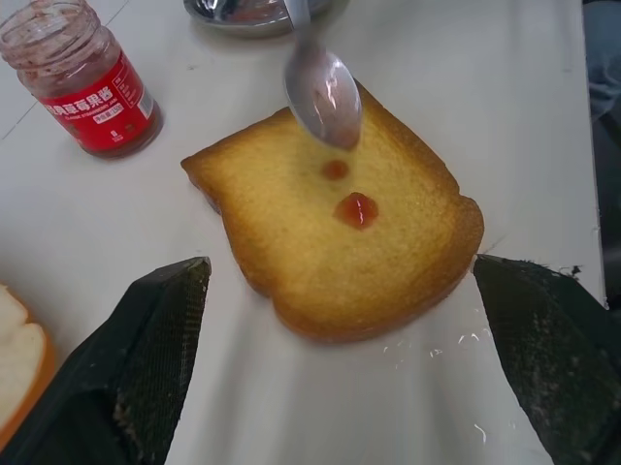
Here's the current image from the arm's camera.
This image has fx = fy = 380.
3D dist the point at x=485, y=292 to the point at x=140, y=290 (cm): 8.2
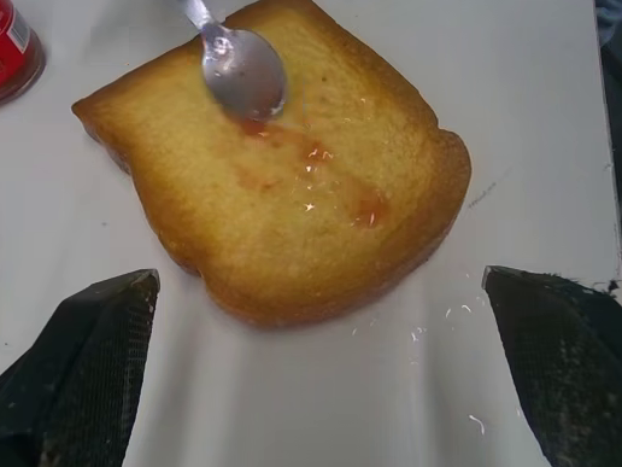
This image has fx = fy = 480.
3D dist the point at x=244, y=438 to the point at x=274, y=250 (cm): 5.7
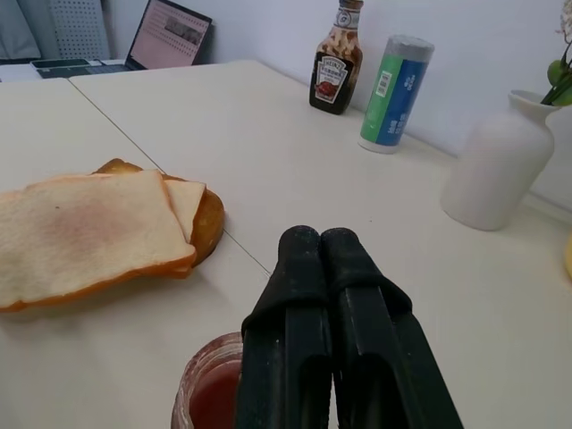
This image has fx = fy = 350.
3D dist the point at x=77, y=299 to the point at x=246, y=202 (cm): 18.0
